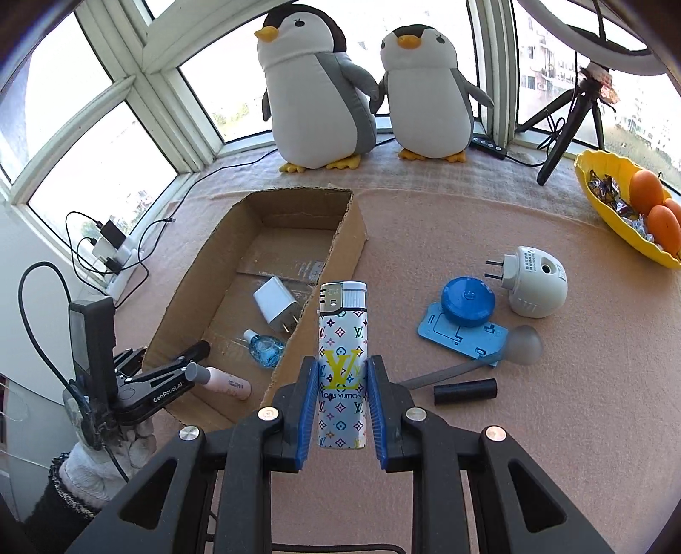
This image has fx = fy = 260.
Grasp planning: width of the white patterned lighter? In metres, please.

0.021 metres

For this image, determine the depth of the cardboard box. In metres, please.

0.317 metres

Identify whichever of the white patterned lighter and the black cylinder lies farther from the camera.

the black cylinder

